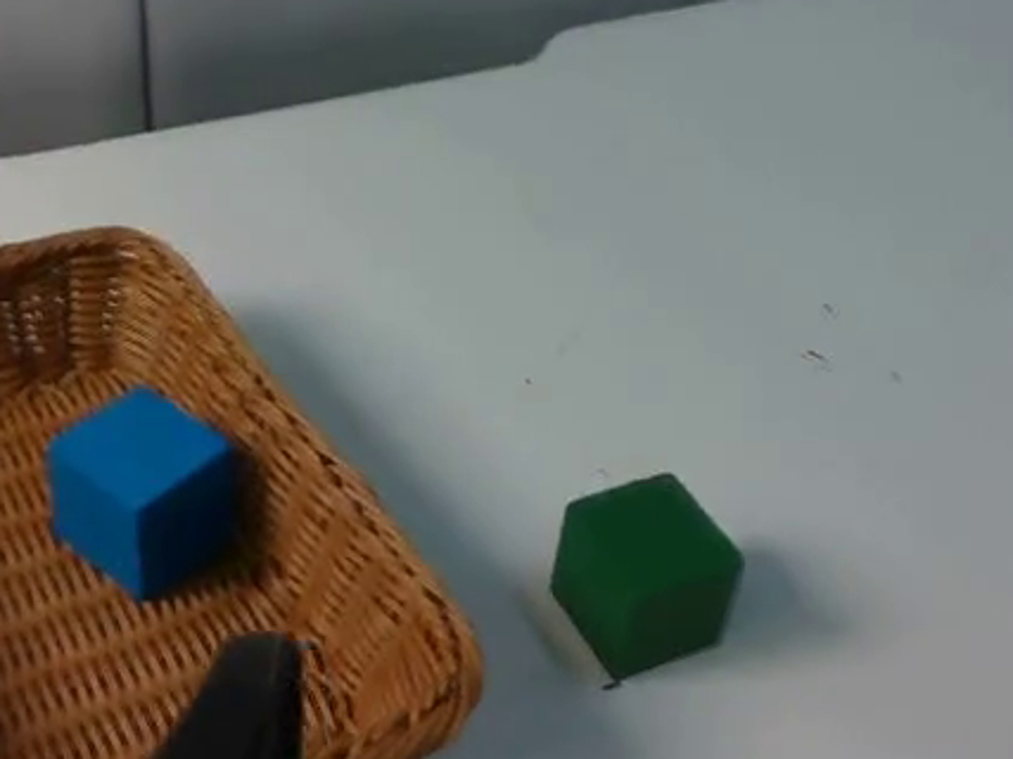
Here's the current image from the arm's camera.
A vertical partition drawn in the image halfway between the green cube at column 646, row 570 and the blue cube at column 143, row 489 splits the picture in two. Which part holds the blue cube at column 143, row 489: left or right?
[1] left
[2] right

[1]

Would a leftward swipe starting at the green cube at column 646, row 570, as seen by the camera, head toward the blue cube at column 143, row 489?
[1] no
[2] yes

[2]

